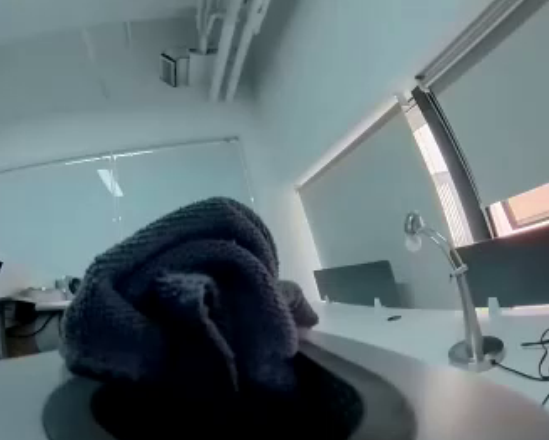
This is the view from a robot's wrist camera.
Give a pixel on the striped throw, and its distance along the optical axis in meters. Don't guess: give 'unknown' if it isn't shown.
unknown
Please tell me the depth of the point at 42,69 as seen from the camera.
Estimated at 1.71 metres.
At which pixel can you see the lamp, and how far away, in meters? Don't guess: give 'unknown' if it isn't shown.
464,298, 0.58 metres
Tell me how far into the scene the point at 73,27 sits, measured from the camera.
It's 1.64 metres away.
